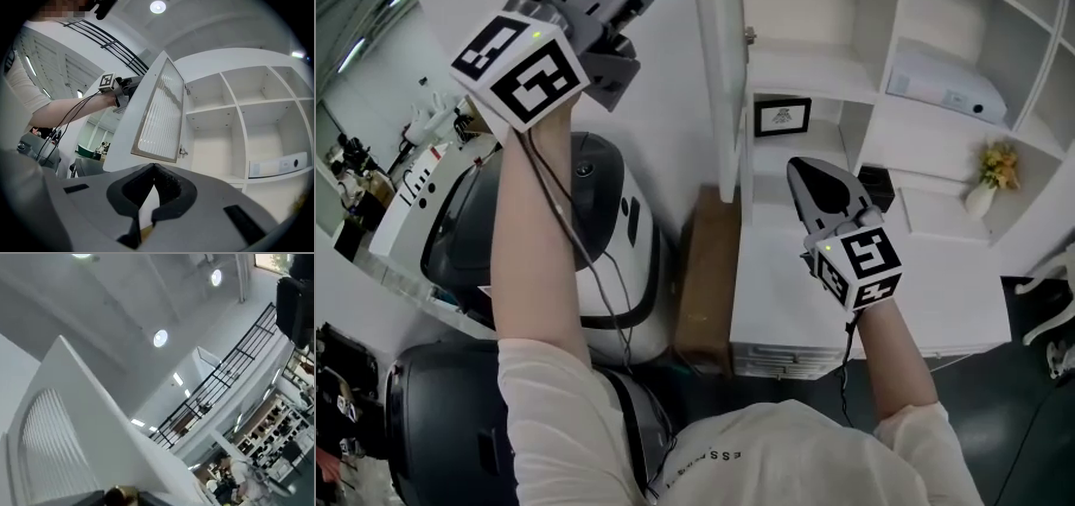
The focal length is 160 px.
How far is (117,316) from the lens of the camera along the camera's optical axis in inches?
187.22

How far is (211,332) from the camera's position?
656.7 cm

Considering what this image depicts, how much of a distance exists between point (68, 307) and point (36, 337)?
3.946 feet

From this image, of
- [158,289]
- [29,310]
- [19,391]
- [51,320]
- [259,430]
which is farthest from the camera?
[158,289]

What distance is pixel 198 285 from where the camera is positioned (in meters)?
5.610

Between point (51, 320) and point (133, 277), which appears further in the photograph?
point (133, 277)

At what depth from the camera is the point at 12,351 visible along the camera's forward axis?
1210 millimetres

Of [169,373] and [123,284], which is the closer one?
[123,284]

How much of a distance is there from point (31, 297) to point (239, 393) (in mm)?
6327

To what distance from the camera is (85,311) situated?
4155 mm

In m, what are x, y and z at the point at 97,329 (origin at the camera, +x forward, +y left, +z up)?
(4.609, 1.758, 1.601)

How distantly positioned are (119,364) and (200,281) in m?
4.258

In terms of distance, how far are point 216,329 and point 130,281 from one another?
3843mm

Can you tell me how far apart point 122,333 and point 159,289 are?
1880 mm

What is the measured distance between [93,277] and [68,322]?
1.436 metres

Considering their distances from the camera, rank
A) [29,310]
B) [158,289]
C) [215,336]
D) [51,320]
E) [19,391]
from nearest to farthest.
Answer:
[19,391] < [29,310] < [51,320] < [158,289] < [215,336]

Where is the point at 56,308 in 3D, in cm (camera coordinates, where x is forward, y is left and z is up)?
(362.5, 256.9, 207.2)

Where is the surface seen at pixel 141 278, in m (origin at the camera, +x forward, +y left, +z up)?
(4.530, 0.343, 3.099)

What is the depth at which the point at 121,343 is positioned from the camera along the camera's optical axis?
5.262m

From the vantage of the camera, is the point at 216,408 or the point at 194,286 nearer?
the point at 216,408

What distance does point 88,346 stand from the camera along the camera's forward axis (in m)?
4.663

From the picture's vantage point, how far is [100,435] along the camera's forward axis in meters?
0.142

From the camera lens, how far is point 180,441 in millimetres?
4811
